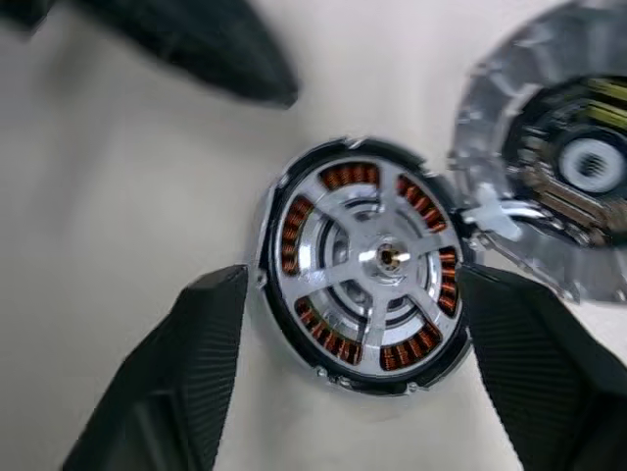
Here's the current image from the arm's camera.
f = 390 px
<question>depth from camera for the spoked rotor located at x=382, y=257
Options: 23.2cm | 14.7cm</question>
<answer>14.7cm</answer>
